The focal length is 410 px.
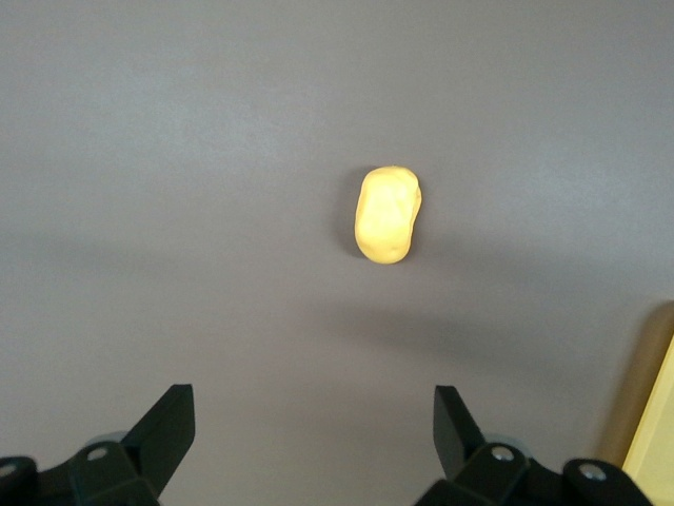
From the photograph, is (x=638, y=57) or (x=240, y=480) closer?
(x=638, y=57)

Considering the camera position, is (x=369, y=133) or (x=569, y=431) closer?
(x=369, y=133)

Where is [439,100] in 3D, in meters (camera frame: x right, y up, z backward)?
(0.096, 0.151, -0.391)

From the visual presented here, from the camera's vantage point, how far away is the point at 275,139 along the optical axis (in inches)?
15.71

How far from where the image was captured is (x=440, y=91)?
0.389m

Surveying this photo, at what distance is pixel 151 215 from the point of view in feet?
1.355

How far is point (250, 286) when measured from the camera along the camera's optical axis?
0.424 m

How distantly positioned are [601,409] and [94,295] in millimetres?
563

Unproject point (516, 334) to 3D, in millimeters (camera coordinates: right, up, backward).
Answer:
(187, -82, -430)

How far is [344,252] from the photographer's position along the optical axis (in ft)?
1.367

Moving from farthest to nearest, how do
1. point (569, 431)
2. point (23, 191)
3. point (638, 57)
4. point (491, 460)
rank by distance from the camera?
1. point (569, 431)
2. point (23, 191)
3. point (638, 57)
4. point (491, 460)

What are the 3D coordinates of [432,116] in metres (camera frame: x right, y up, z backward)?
(0.089, 0.136, -0.394)

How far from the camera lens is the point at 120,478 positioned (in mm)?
96

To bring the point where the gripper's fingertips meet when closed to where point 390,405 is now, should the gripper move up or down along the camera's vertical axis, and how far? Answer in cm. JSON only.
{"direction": "down", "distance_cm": 9.9}

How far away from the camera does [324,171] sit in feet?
1.324

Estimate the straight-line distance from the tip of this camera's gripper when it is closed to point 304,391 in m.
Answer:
0.292

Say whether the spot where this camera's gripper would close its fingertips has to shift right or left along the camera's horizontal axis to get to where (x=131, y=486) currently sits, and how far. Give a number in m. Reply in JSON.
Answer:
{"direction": "left", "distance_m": 0.035}

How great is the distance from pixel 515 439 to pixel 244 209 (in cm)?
38.5

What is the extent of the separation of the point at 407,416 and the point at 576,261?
24.2 centimetres

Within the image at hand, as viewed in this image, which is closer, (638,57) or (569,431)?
(638,57)

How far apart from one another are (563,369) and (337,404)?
247mm

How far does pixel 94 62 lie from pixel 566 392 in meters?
0.590

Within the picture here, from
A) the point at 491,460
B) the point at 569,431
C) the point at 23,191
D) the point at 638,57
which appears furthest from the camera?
the point at 569,431

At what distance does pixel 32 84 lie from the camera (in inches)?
15.49

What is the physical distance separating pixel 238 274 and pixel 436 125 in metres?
0.247

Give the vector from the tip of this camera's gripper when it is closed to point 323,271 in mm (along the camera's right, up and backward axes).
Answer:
(-6, 48, -256)

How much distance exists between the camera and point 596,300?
42.4cm
